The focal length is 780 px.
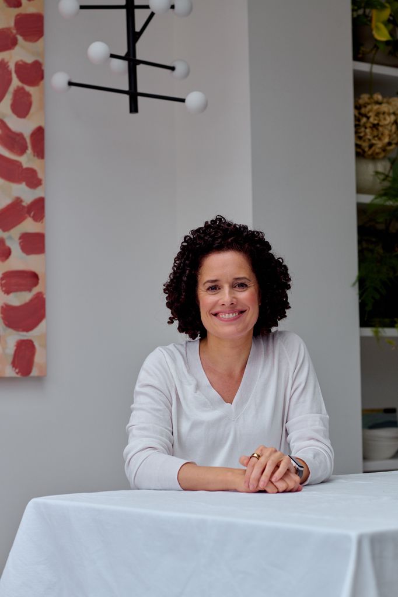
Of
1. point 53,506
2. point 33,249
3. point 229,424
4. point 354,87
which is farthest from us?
point 354,87

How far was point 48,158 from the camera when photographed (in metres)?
2.76

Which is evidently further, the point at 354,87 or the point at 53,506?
the point at 354,87

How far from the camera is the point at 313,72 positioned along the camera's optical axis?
2.83 m

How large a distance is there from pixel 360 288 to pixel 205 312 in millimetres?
1108

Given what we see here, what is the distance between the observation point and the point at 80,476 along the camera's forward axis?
276 cm

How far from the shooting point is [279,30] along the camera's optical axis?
2.76 meters

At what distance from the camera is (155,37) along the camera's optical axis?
3.05 metres

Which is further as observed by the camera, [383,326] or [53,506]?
[383,326]

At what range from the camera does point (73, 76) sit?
285cm

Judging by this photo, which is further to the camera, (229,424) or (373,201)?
(373,201)

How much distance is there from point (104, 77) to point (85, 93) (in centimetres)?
10

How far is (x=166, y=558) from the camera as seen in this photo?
1127 mm

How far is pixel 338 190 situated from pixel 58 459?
4.56 ft

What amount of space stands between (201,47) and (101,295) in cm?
101

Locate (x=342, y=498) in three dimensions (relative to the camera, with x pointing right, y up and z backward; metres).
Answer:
(0.23, -0.33, -1.27)

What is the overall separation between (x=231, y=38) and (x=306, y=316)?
102 cm

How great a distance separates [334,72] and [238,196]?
614mm

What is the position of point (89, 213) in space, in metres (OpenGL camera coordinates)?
(-0.40, 0.31, -2.84)

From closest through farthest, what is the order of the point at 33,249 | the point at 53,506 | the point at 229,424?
the point at 53,506, the point at 229,424, the point at 33,249

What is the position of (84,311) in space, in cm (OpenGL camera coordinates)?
(-41, -5, -280)

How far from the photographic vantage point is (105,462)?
2.81 meters

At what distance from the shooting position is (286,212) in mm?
2732
